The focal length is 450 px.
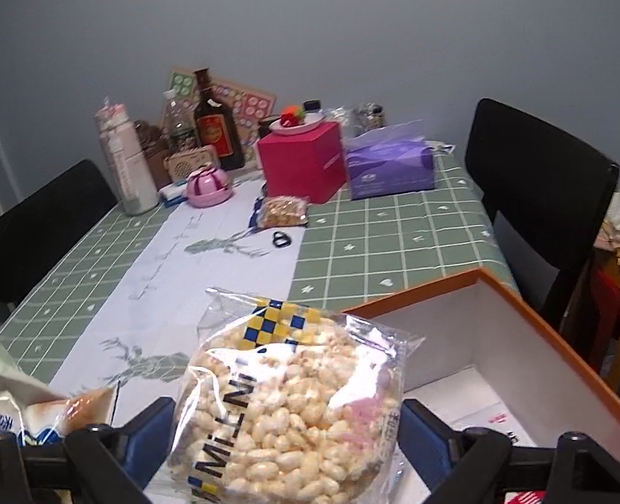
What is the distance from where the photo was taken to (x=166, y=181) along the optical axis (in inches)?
40.56

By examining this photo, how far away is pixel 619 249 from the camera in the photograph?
0.75 meters

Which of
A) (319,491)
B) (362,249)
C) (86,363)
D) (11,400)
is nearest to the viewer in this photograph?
(319,491)

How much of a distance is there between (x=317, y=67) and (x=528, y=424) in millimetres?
869

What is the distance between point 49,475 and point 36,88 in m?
1.31

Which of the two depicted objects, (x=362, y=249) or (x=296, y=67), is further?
(x=296, y=67)

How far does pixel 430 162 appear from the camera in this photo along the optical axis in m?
0.74

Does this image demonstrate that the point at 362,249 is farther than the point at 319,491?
Yes

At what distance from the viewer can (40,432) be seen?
0.528 feet

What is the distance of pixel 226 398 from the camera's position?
0.13 metres

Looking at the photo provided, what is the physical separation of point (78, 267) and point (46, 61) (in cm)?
66.4

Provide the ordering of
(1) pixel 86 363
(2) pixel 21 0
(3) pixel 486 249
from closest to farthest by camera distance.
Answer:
1. (1) pixel 86 363
2. (3) pixel 486 249
3. (2) pixel 21 0

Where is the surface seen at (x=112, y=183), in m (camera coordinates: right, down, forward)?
(-0.514, -0.190, 1.090)

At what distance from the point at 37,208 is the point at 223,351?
93.8 cm

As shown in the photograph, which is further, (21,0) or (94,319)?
(21,0)

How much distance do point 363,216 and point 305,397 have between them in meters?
0.61

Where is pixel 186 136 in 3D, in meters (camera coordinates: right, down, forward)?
(-0.298, -0.286, 1.044)

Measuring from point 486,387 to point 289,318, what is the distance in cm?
30.0

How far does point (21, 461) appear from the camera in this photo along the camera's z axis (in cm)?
6.7

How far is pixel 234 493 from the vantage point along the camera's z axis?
114 mm

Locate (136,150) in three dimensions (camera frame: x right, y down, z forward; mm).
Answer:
(-365, -221, 888)

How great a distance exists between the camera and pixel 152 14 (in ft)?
3.04

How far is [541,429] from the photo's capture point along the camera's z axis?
0.30 metres
